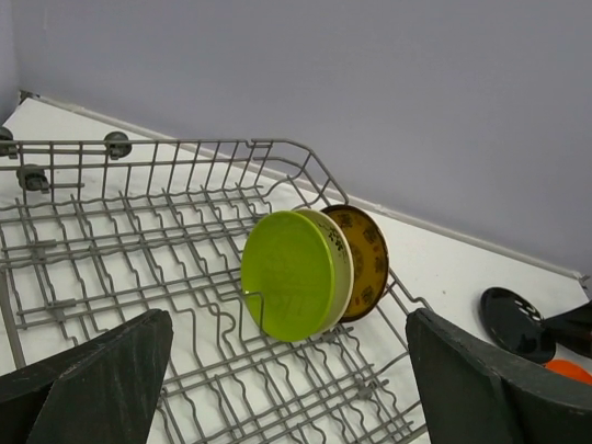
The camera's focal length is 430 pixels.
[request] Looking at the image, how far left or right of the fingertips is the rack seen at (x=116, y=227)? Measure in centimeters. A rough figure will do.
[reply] 23cm left
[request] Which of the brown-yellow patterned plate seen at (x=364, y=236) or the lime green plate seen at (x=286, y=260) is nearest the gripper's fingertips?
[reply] the lime green plate
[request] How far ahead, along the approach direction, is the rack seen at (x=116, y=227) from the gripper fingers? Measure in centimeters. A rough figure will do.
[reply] 29cm
